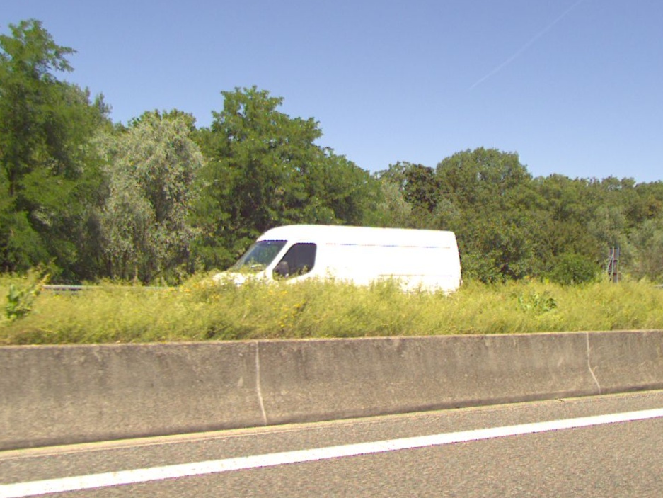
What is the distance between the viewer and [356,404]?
757 centimetres

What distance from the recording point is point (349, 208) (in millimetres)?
37151

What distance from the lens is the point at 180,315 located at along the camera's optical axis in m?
7.27

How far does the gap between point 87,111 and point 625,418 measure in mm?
33893

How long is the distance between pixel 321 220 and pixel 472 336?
25955 millimetres

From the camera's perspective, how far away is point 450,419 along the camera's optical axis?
7.16 m

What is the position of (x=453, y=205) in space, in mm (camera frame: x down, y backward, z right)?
(-4509, -76349, 13254)

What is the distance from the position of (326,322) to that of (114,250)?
31.9m

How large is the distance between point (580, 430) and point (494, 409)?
107cm

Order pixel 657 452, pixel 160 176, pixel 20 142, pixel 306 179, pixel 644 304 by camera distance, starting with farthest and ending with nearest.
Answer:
1. pixel 160 176
2. pixel 306 179
3. pixel 20 142
4. pixel 644 304
5. pixel 657 452

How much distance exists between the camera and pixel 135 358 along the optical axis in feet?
21.4

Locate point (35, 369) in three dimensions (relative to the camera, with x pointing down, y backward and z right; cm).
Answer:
(102, -604, -261)

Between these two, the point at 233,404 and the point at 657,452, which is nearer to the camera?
the point at 657,452

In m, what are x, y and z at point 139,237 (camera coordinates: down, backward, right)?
(-0.61, -39.08, -10.88)

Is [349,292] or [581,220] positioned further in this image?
[581,220]

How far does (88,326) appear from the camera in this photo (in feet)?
21.4

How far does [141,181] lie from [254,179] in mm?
9757

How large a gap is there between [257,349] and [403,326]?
2.08 m

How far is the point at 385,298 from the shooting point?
8604 mm

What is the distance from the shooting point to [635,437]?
664 centimetres

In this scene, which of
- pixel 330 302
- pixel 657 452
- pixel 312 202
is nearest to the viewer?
pixel 657 452

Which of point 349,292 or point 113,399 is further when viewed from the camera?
point 349,292

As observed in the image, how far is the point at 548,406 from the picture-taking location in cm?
803
